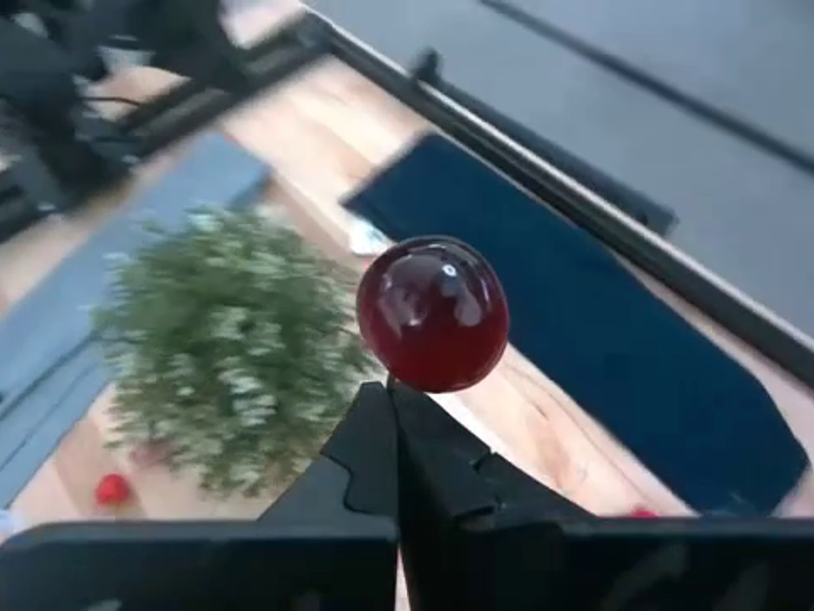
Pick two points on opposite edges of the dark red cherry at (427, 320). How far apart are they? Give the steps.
Actual span ≈ 2.6 cm
Edge pixels: (380, 359), (492, 268)
Span in the image = √((492 − 380)² + (359 − 268)²) = 144 px
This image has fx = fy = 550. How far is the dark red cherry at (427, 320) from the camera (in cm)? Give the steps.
Depth = focal length × actual span / span in the image = 550 × 2.6 / 144 = 9.9 cm
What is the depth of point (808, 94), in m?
2.00
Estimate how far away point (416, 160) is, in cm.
62.7
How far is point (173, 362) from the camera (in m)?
0.32
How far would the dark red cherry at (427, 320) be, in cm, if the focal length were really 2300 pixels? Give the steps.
Depth = focal length × actual span / span in the image = 2300 × 2.6 / 144 = 41.5 cm
